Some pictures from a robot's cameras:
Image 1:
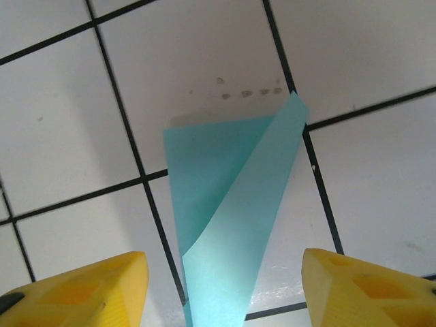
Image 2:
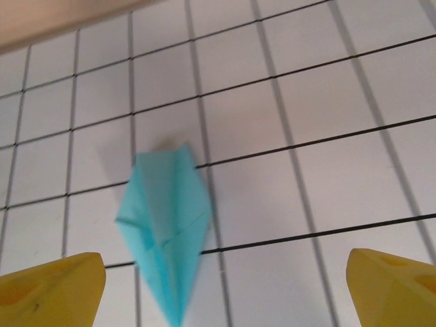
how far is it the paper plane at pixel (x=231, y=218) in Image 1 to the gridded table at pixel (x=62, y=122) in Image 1 about 4.8 inches
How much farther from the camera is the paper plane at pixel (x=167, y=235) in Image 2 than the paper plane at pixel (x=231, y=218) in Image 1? 5.3 inches
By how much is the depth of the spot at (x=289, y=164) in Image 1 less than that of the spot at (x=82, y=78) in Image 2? 10.7 inches
